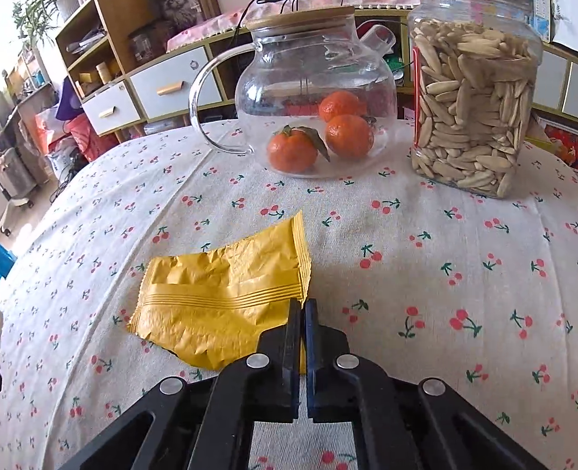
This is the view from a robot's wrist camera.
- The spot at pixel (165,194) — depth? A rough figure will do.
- Around 24 cm.
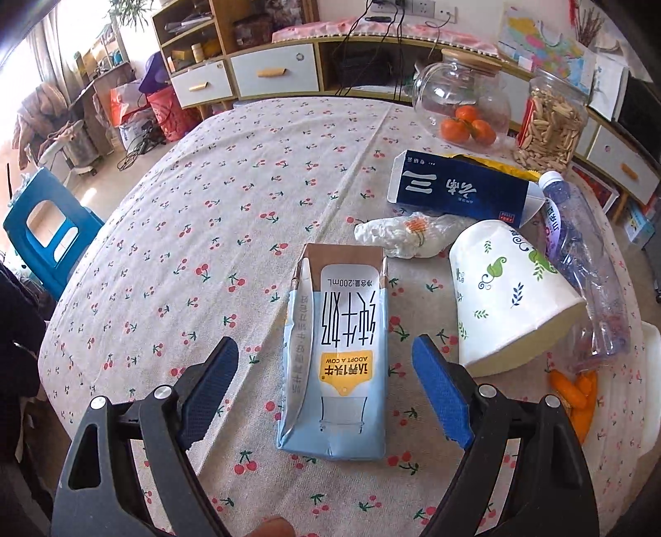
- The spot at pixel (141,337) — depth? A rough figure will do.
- Around 17 cm.
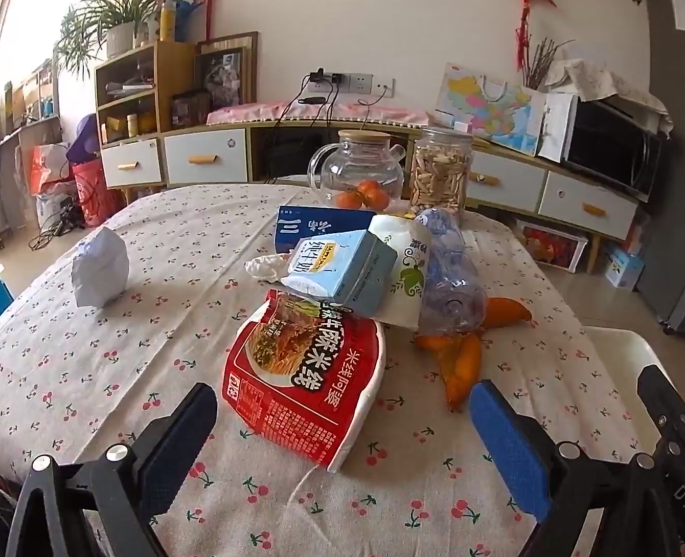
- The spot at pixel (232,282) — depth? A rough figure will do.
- Around 32 cm.
